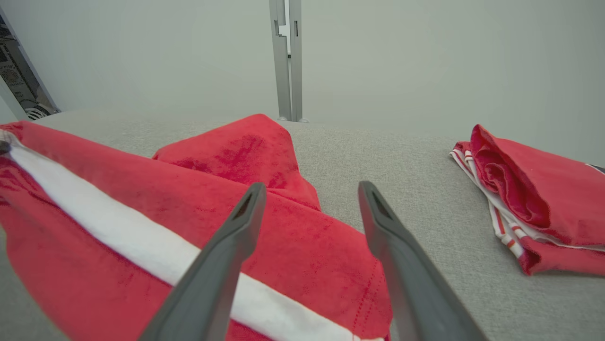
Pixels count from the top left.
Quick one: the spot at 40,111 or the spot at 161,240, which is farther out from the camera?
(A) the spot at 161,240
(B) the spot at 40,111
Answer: B
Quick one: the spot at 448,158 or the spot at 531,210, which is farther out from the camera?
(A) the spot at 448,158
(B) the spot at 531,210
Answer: A
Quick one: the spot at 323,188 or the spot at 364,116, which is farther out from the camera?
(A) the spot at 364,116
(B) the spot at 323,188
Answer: A
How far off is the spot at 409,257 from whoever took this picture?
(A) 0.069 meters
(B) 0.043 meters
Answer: A
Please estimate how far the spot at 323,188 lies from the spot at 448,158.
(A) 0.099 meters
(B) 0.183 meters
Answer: B
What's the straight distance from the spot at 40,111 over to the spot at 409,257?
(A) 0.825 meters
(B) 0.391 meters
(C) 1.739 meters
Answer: C
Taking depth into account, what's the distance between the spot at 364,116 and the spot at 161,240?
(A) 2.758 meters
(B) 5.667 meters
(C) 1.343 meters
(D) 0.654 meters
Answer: D
